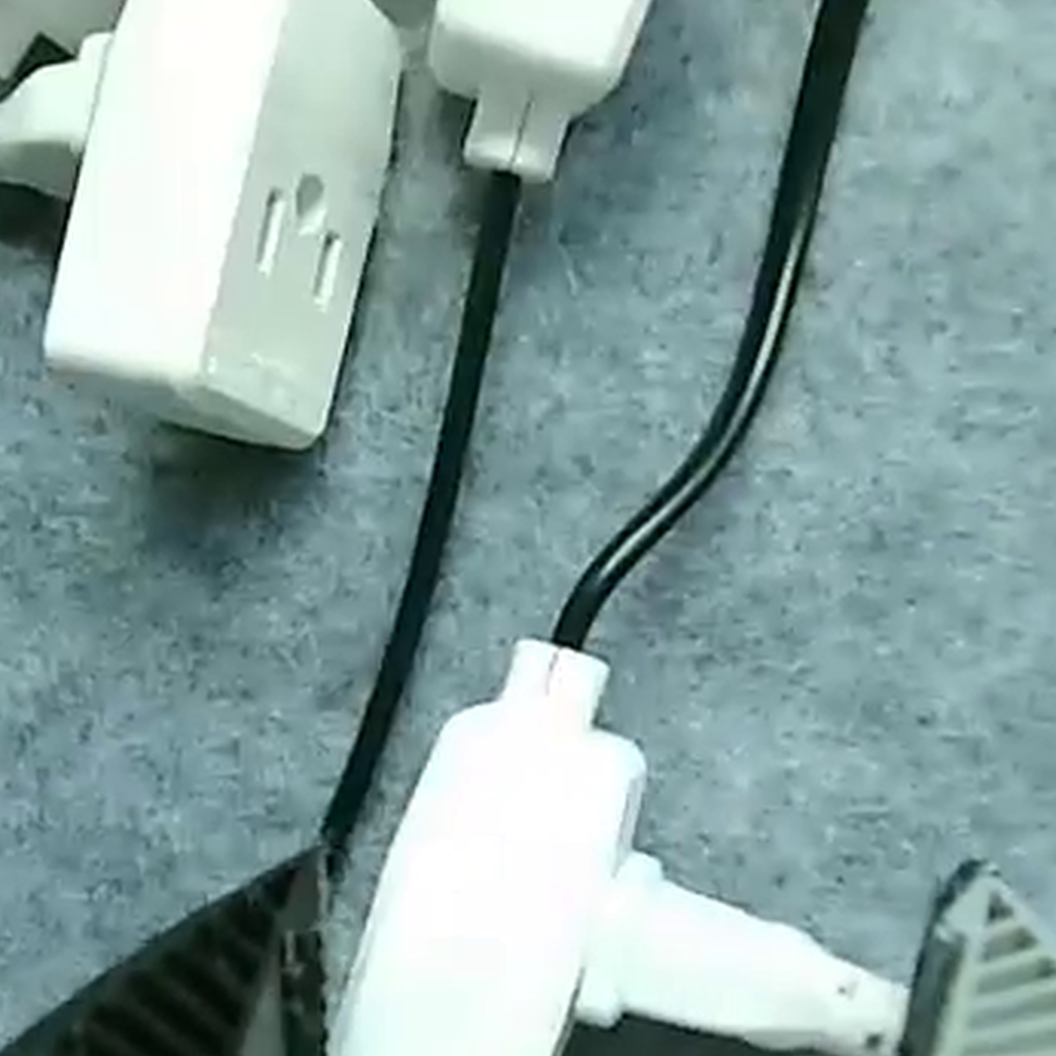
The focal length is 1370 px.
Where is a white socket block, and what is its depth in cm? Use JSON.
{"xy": [465, 978], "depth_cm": 12.9}
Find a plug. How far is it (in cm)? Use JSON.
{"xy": [740, 978], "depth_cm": 12.9}
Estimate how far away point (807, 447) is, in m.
0.144
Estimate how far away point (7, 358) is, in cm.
17.0
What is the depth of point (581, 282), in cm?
15.0
